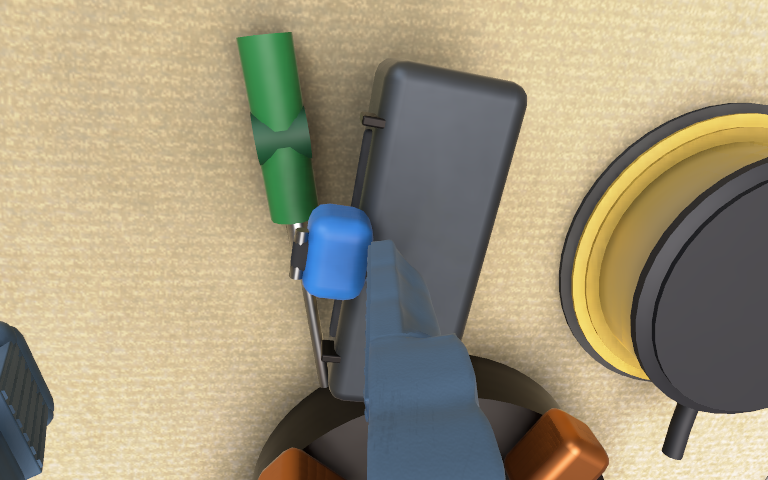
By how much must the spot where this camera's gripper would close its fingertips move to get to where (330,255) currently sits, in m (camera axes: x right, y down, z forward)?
(-0.016, -0.012, 0.000)

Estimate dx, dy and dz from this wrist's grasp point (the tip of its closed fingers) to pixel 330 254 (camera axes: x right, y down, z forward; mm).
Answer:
(-16, -12, 0)

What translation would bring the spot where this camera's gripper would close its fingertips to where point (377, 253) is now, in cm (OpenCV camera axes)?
(0.2, -1.3, -1.9)

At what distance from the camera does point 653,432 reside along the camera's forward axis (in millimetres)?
377

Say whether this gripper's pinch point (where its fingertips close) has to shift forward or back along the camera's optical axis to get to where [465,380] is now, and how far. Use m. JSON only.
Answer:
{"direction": "back", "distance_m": 0.093}

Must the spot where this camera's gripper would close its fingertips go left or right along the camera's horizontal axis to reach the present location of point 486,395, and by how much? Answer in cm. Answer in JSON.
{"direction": "right", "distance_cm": 6.3}

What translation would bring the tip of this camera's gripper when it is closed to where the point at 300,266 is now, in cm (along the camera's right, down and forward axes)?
(-2.9, -0.7, 0.5)

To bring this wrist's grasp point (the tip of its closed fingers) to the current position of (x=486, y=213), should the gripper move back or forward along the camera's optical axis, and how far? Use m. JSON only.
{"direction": "forward", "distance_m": 0.024}

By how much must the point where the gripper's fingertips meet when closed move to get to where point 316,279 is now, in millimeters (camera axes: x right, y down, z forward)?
(-22, -2, 4)

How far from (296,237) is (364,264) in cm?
2.8

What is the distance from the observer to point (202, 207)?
0.277m

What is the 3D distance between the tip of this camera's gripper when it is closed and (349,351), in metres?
0.054

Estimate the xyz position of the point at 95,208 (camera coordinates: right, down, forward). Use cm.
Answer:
(-15.4, -1.7, 27.1)

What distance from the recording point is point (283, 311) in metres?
0.305

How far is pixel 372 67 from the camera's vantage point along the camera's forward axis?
26.1 cm

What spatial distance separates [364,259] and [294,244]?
0.028 m

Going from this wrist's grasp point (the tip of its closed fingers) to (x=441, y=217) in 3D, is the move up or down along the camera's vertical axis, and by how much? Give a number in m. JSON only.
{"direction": "up", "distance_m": 0.027}

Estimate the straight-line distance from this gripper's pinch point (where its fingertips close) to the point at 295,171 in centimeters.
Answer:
8.7

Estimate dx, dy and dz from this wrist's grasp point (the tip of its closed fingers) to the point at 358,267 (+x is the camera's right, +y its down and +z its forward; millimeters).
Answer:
(-6, -7, 5)

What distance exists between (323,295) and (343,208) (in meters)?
0.036
